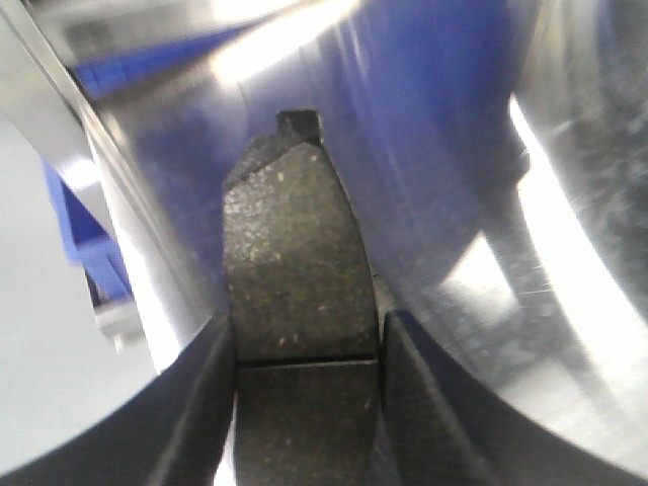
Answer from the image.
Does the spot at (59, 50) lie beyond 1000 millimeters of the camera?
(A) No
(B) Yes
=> A
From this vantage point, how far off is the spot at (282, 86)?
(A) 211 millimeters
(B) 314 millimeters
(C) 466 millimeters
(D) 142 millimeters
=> C
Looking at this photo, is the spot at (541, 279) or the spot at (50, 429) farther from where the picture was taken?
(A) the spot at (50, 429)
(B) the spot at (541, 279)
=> A
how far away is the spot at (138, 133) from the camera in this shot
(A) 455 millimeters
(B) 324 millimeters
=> A
